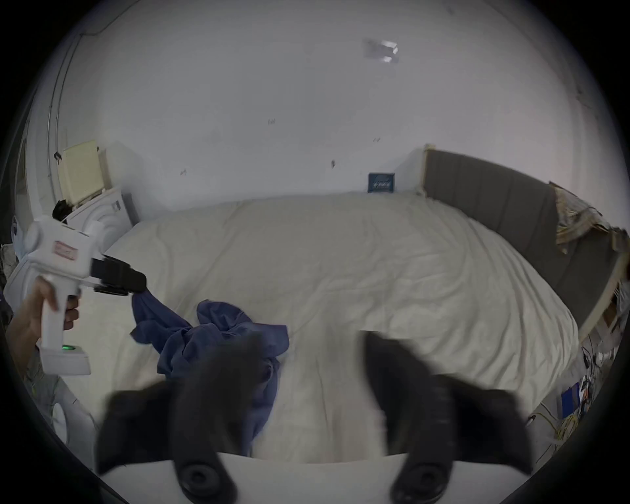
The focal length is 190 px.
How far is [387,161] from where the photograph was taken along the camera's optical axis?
1.020m

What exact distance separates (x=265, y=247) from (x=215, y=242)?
0.212m

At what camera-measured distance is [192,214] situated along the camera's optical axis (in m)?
0.900

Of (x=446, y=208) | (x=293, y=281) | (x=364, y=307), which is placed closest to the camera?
(x=364, y=307)

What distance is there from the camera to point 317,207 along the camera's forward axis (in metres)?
0.844

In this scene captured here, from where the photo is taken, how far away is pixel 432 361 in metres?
0.239

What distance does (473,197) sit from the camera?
1.948 ft

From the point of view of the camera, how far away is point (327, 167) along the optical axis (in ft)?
3.400

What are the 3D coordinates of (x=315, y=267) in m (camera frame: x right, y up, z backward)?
(0.000, -0.038, -0.467)

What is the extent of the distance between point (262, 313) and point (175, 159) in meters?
1.244

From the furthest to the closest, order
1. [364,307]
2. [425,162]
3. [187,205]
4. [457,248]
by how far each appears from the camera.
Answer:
[187,205]
[425,162]
[457,248]
[364,307]

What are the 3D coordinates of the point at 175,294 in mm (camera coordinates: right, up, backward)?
(-363, -109, -387)

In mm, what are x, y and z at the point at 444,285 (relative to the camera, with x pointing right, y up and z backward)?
(311, -79, -374)

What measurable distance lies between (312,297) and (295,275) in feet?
0.274

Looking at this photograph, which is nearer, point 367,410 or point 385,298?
point 367,410

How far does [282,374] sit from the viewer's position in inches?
9.98

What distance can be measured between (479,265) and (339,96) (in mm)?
1064

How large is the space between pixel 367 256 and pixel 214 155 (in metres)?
1.074

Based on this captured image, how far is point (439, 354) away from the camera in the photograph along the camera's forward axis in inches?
9.69

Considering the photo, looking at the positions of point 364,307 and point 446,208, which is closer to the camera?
point 364,307

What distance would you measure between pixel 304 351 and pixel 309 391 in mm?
70

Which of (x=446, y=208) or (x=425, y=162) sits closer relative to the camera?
(x=446, y=208)

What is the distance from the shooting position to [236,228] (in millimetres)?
693
